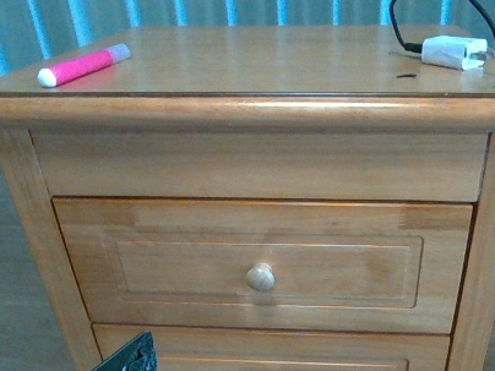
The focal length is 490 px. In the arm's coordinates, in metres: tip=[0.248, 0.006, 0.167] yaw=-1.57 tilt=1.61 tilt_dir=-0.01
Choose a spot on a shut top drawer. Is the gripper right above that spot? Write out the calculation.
Shut top drawer: at (343, 273)
Where the gripper would land: below the image
Offset right in the image ≈ 0.021 m
Offset up in the image ≈ 0.306 m
Image right, in the arm's axes = (cos(yaw), sin(yaw)) = (cos(-1.57), sin(-1.57)) = (0.001, -1.000)
Image up, in the arm's axes = (-sin(yaw), cos(yaw)) = (1.000, 0.001)
Move = offset right × image right + offset up × image up = 0.021 × (0.001, -1.000) + 0.306 × (1.000, 0.001) = (0.306, -0.021) m
Target = tip + move = (0.248, 0.006) + (0.306, -0.021) = (0.554, -0.015) m
Distance to move = √(0.306² + (-0.021)²) = 0.307 m
Lined up (within 0.02 m)? 0.307 ≥ 0.02, so no
